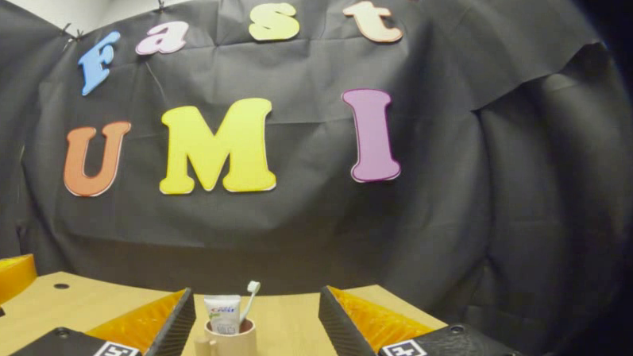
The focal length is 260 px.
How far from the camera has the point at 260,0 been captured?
0.88 m

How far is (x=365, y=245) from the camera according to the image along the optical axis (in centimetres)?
70.4

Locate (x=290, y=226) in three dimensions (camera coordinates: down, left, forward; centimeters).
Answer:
(14.9, 6.7, 66.9)

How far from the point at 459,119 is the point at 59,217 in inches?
59.54

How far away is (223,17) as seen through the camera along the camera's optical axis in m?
0.84

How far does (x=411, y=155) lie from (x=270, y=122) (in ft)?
1.48

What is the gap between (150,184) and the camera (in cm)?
64.7

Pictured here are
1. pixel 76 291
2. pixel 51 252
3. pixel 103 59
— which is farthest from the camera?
pixel 103 59

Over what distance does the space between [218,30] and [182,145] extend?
60.4 centimetres

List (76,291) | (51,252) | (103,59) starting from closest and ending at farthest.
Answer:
(76,291), (51,252), (103,59)

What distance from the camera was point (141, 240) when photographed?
23.29 inches

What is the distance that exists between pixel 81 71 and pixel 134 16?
449mm

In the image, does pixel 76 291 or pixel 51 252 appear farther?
pixel 51 252

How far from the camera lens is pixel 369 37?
2.791 feet

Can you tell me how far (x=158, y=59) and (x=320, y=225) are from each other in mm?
918

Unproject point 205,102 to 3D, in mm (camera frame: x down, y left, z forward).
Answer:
(-283, 352, 739)

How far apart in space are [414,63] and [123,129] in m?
1.09

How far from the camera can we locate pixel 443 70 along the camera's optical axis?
32.17 inches

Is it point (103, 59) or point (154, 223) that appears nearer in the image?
point (154, 223)

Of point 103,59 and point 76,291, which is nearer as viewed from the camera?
point 76,291

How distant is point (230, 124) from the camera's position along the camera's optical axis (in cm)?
72.3

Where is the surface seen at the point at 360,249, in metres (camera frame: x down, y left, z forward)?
(0.228, -0.135, 0.701)

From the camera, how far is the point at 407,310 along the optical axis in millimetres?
500
